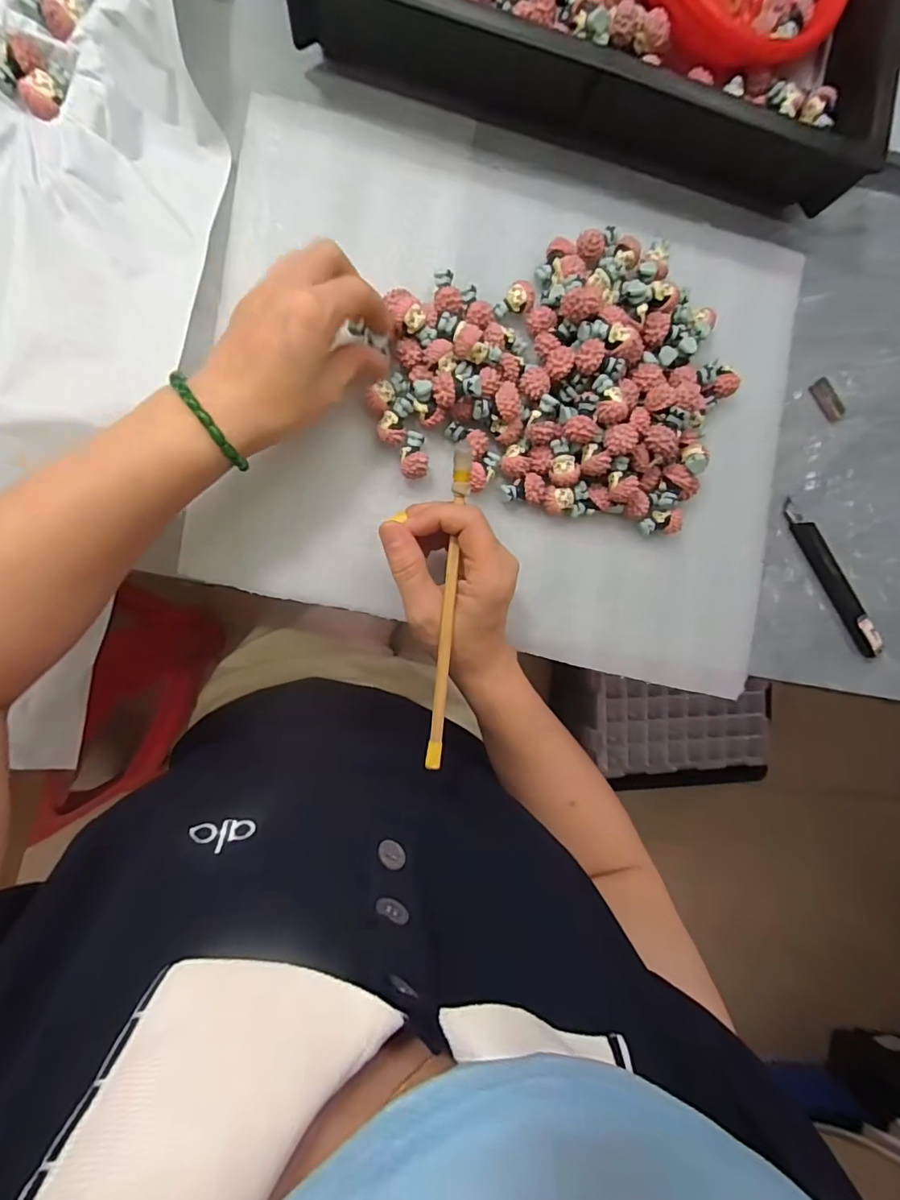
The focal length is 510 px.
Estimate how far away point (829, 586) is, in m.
0.385
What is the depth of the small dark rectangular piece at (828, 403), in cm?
38.9
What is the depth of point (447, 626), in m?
0.284
